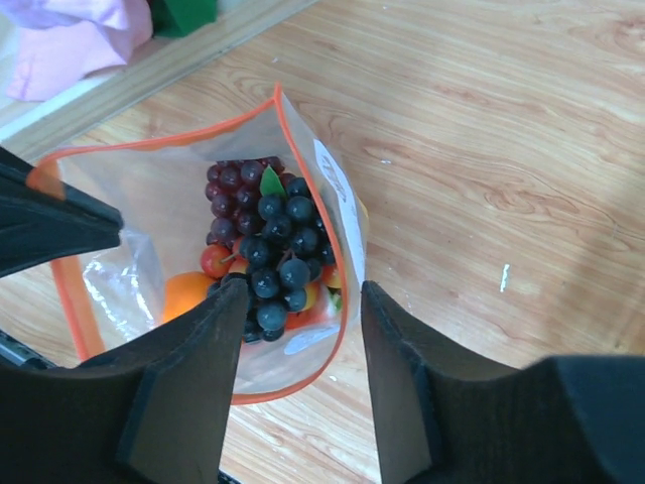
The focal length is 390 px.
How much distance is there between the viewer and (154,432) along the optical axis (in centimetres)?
6.6

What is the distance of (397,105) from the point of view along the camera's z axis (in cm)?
38.9

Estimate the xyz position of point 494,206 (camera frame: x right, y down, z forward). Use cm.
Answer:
(16.3, -3.1, 36.4)

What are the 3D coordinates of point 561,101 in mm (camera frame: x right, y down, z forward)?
(225, -128, 361)

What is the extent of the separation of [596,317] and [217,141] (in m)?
0.352

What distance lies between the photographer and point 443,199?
0.373m

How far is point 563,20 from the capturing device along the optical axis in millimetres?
366

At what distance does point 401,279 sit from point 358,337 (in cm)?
6.9

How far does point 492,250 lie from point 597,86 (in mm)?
179

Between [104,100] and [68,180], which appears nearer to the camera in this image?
[68,180]

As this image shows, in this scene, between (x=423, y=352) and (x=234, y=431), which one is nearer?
(x=423, y=352)

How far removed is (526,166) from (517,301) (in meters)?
0.125

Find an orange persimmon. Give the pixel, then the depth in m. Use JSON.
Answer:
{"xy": [184, 292], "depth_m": 0.285}

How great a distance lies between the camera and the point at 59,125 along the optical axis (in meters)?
0.425

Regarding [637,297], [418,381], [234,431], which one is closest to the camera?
[418,381]

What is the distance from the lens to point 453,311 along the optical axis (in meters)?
0.364

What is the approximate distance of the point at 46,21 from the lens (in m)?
0.242

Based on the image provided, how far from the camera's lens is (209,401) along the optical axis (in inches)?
3.86
